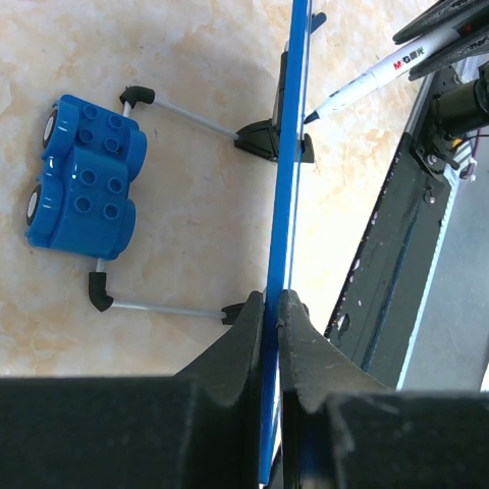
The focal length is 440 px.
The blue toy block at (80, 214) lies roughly 14.4 centimetres from the fingertips.
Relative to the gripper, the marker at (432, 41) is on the right.
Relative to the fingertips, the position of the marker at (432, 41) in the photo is higher.
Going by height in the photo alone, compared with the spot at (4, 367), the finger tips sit higher.
